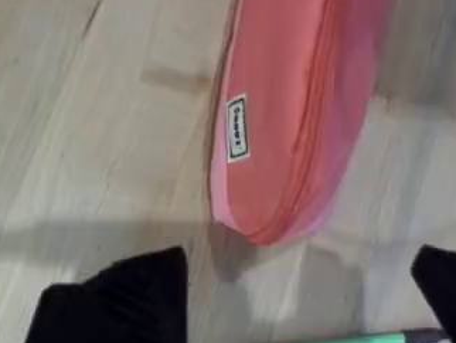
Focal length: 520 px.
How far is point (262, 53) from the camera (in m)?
0.291
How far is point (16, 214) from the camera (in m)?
0.326
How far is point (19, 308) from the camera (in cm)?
31.9
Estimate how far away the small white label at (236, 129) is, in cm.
30.7
